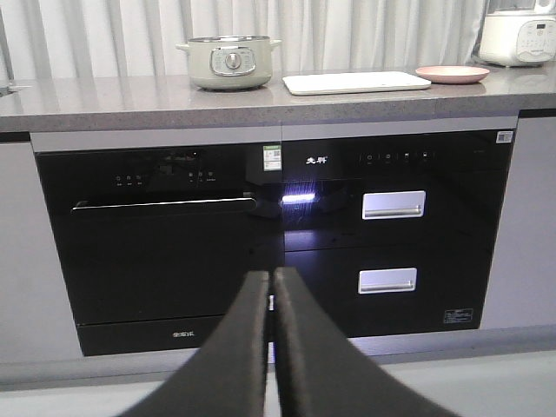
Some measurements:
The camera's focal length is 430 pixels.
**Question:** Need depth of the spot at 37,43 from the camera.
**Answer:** About 156.4 centimetres

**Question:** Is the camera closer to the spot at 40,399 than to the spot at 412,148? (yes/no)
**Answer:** No

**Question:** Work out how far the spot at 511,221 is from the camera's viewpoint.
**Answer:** About 118.3 centimetres

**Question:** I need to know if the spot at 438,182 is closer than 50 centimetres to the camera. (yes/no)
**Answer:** No

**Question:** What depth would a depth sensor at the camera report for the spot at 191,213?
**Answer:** About 108.9 centimetres

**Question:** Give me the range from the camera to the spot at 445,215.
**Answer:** About 116.7 centimetres

